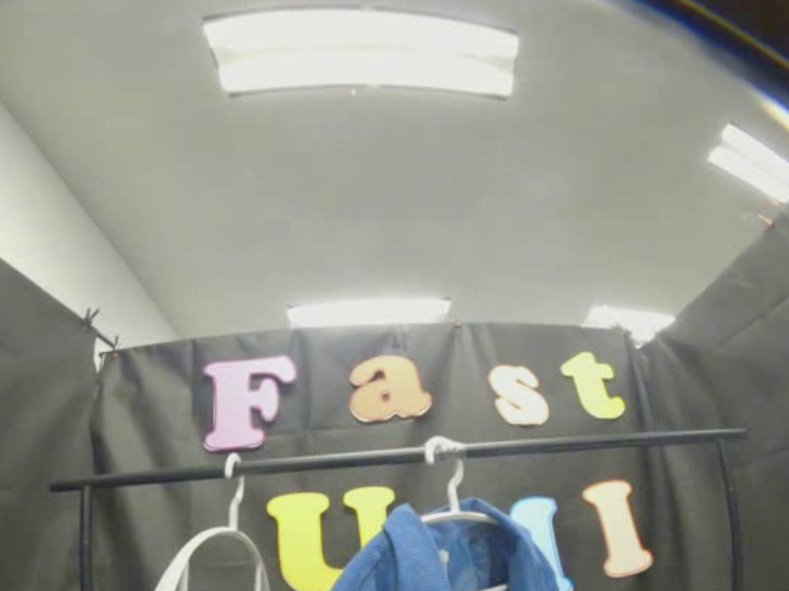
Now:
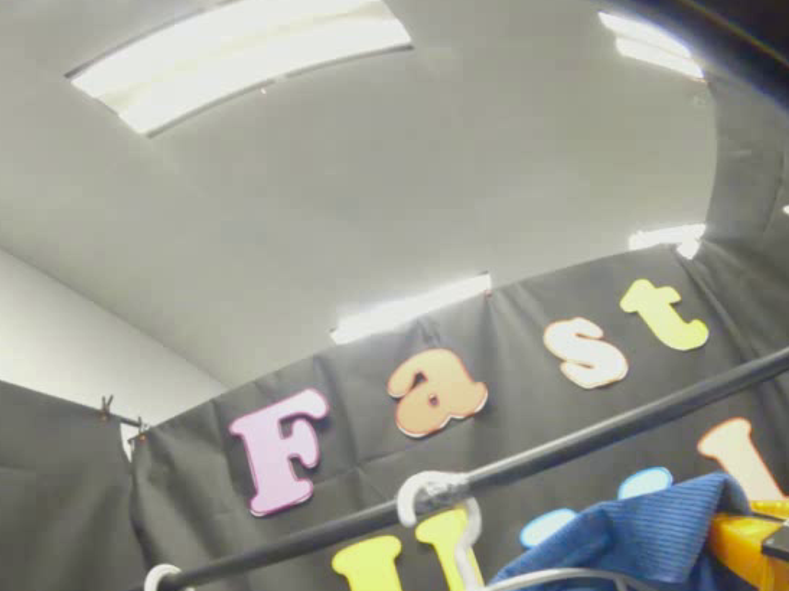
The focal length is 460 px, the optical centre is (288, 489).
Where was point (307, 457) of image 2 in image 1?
[267, 412]
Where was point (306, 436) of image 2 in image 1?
[271, 393]
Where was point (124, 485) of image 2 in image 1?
[90, 392]
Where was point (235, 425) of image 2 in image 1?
[210, 368]
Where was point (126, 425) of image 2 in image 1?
[100, 340]
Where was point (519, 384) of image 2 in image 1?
[459, 404]
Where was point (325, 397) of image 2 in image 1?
[296, 366]
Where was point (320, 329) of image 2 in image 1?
[280, 308]
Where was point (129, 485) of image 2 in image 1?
[94, 393]
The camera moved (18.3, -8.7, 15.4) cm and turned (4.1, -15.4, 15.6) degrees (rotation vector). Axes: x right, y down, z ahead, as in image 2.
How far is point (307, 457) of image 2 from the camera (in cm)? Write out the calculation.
Match in image 1: (267, 412)
Lens distortion: too large to triangulate
Estimated depth ≈ 115.5 cm
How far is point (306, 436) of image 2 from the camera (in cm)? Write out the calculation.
Match in image 1: (271, 393)
Lens distortion: too large to triangulate
Estimated depth ≈ 117.5 cm
